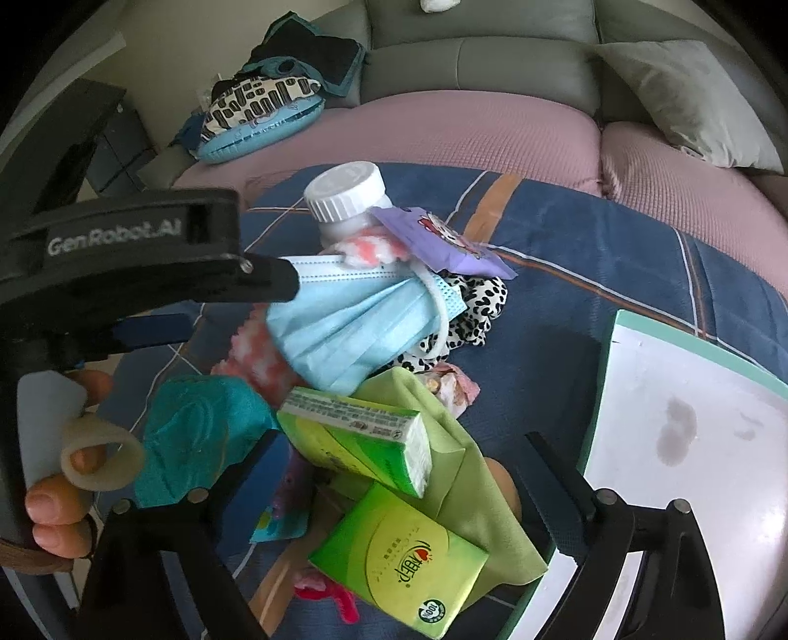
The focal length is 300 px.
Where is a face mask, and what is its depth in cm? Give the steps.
Location: (348, 321)
Opposite edges: (360, 382), (370, 269)
Size in the image = √((370 − 360)² + (382 − 269)²) = 113 px
Actual size ≈ 5.8 cm
Depth = focal length × actual size ÷ size in the image = 300 × 5.8 ÷ 113 = 15.4 cm
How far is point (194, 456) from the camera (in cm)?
9.9
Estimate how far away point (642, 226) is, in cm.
21.2
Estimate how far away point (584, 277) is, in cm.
19.4
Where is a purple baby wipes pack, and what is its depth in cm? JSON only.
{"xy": [431, 240], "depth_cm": 15.0}
